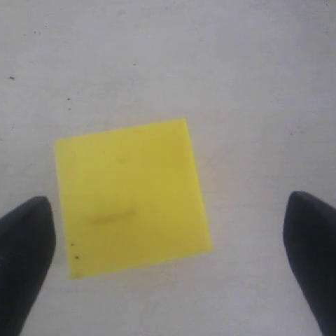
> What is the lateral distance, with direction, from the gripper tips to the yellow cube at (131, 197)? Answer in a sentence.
My estimate is 0.015 m left.
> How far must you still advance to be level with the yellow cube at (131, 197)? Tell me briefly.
The yellow cube at (131, 197): 0.031 m.
